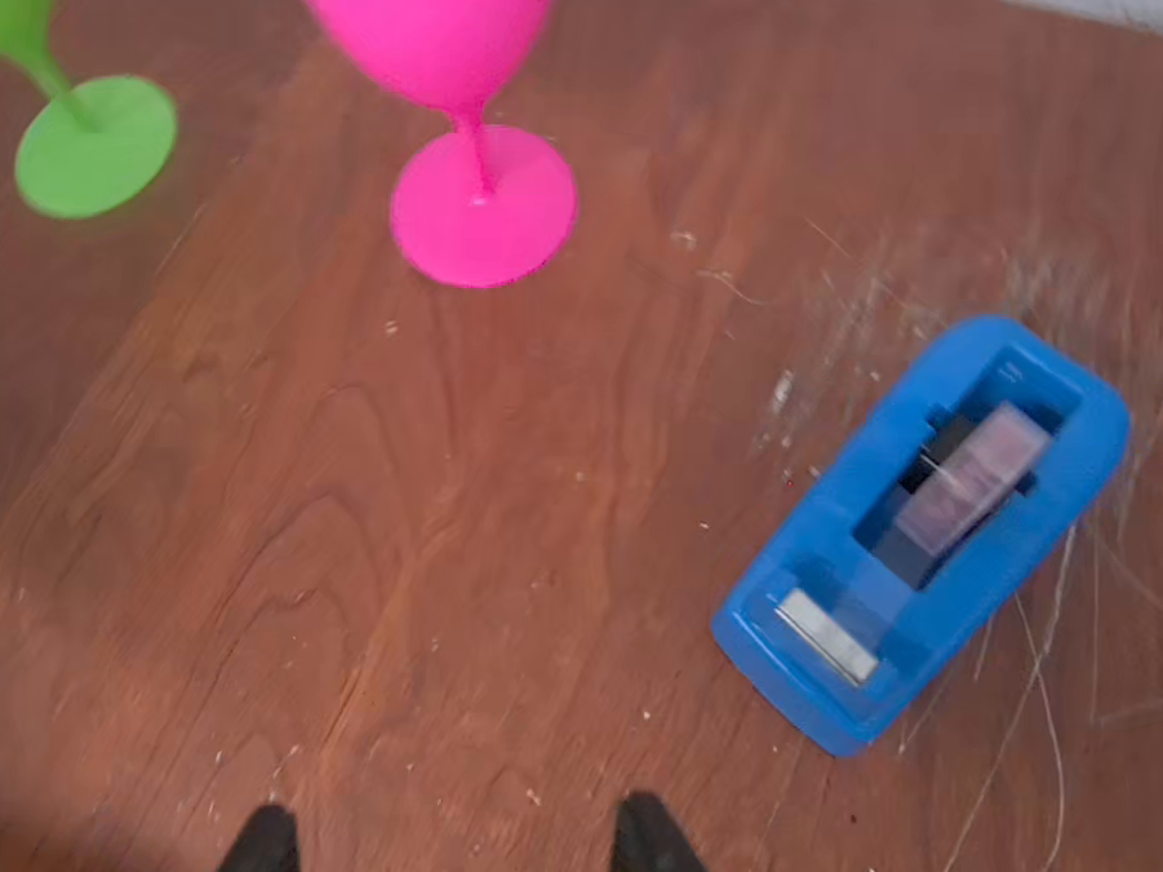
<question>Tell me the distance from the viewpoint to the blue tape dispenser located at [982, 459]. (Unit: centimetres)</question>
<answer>22.1</answer>
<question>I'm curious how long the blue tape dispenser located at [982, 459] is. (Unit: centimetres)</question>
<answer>12.1</answer>
